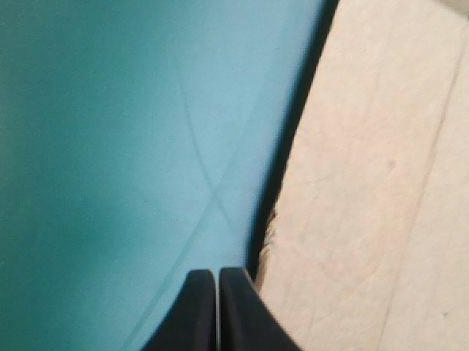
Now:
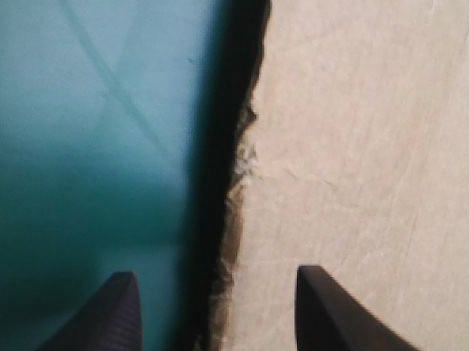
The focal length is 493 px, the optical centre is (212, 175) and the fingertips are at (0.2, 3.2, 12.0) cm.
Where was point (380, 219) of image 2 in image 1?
[357, 297]
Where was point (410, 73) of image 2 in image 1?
[375, 209]
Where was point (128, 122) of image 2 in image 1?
[217, 211]
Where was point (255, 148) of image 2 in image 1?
[275, 231]
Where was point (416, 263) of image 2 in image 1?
[389, 340]
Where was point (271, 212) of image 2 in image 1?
[282, 268]
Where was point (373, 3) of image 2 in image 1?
[347, 169]
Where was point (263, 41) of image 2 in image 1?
[282, 180]
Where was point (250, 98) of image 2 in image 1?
[272, 205]
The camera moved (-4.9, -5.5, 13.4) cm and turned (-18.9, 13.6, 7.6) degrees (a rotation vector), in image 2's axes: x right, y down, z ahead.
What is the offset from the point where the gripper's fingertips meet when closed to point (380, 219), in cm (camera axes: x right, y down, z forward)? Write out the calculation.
In image 1: (357, 297)
Lens distortion: small
With the camera's turn undone = (357, 297) rotated by (18.9, -13.6, -7.6) degrees = (237, 119)
Shift in x = 237 - 380 = -143 px
Pixels from centre = 237 - 212 = 25 px
Depth = (focal length * move right - pixels from centre * move ahead) / shift = (493 * (-4.9) - 25 * 13.4) / (-143) = (-2415.7 - 335) / (-143) = -2750.7 / (-143) = 19.2 cm
Right of the camera = (x - centre x) * depth / focal length = (380 - 212) * 19.2 / 493 = 6.5 cm
Down from the camera = (y - centre y) * depth / focal length = (219 - 175) * 19.2 / 493 = 1.7 cm
From the fingertips = (right, down, depth) - fingertips = (6.5, 1.7, 19.2) - (0.2, 3.2, 12.0) = (6.3, -1.5, 7.2) cm
Is that point where the fingertips would close? no
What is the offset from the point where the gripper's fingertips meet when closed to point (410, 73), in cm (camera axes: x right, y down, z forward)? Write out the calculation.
In image 1: (375, 209)
Lens distortion: small
With the camera's turn undone = (375, 209) rotated by (18.9, -13.6, -7.6) degrees = (248, 31)
Shift in x = 248 - 410 = -162 px
Pixels from centre = 248 - 212 = 36 px
Depth = (focal length * move right - pixels from centre * move ahead) / shift = (493 * (-4.9) - 36 * 13.4) / (-162) = (-2415.7 - 482.4) / (-162) = -2898.1 / (-162) = 17.9 cm
Right of the camera = (x - centre x) * depth / focal length = (410 - 212) * 17.9 / 493 = 7.2 cm
Down from the camera = (y - centre y) * depth / focal length = (73 - 175) * 17.9 / 493 = -3.7 cm
From the fingertips = (right, down, depth) - fingertips = (7.2, -3.7, 17.9) - (0.2, 3.2, 12.0) = (7.0, -6.9, 5.9) cm
Is that point where the fingertips would close? no
